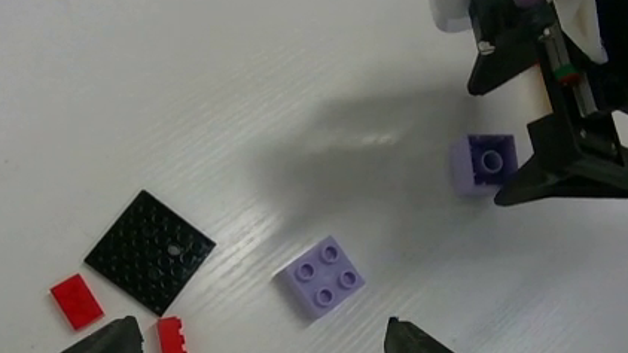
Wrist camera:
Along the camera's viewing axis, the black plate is 29.6 cm out.
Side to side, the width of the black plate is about 4.6 cm.
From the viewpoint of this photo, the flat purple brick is 29.8 cm away.
